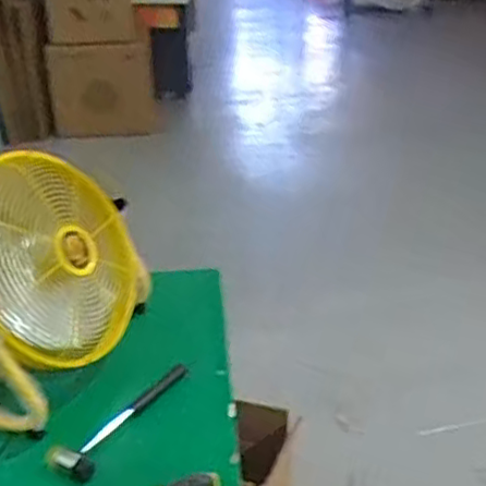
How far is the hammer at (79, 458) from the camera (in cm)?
105.6
